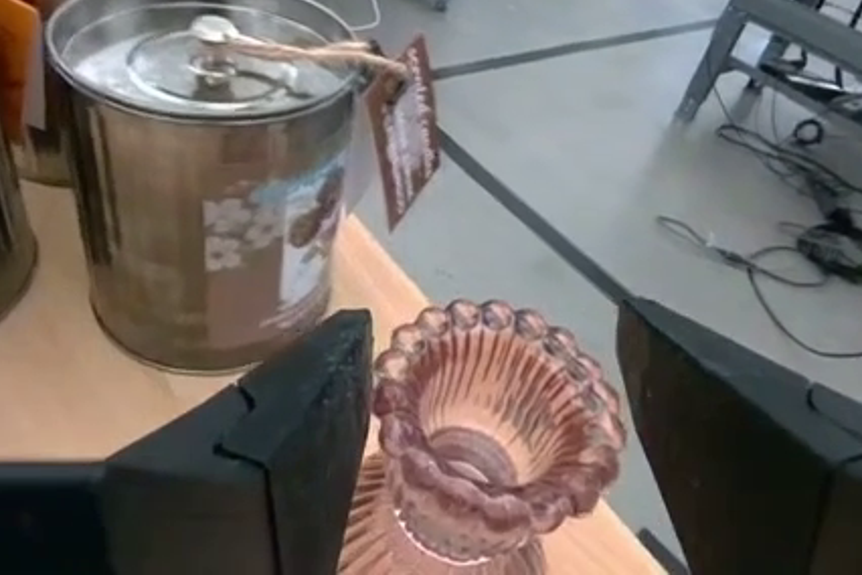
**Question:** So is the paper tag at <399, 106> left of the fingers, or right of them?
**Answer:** left

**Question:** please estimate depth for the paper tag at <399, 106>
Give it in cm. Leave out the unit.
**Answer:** 18.1

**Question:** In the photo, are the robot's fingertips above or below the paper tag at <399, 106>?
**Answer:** below

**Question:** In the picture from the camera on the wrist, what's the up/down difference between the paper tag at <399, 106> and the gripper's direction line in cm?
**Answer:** up by 2.0

